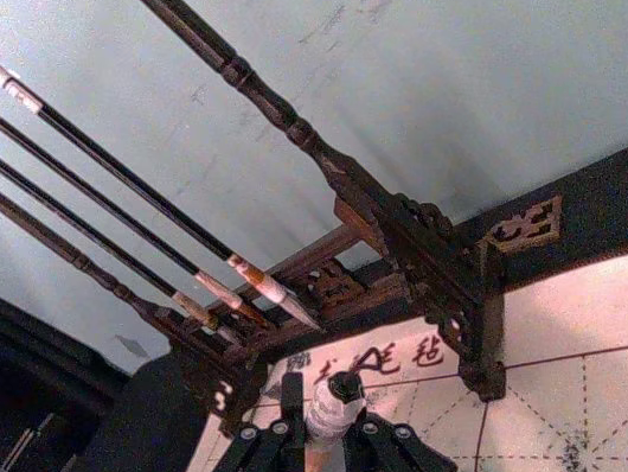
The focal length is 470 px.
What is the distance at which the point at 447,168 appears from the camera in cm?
34.9

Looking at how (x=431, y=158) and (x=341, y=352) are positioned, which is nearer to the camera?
(x=431, y=158)

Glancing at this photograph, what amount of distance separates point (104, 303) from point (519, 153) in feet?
2.174

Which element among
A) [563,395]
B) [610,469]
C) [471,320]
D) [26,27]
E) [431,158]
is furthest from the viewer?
[26,27]

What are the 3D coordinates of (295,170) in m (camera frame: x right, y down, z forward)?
(-0.016, -0.056, 0.399)

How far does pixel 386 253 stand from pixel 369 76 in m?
0.141

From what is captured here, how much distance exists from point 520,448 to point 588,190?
0.538 ft

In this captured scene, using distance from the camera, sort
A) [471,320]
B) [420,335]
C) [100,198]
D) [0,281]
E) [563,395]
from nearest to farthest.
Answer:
[563,395]
[471,320]
[100,198]
[420,335]
[0,281]

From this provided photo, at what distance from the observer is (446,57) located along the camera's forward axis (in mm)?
290

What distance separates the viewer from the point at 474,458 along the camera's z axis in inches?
8.96

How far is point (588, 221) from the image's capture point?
10.73 inches

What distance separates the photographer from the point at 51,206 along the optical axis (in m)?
0.314

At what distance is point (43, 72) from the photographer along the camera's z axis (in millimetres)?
406

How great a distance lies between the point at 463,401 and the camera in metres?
0.256

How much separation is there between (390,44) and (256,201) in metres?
0.201

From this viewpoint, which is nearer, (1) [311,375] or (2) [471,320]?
(2) [471,320]

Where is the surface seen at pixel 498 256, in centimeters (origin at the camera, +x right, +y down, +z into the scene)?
(11.7, 1.3, 29.9)

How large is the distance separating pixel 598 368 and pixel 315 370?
0.750 ft

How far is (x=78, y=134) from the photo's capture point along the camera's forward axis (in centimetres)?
25.5

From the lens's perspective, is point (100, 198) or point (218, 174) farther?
point (218, 174)

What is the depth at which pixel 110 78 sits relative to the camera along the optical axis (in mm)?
387

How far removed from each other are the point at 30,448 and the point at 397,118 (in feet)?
1.457

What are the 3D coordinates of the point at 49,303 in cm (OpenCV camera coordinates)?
(-47.8, 12.1, 82.3)
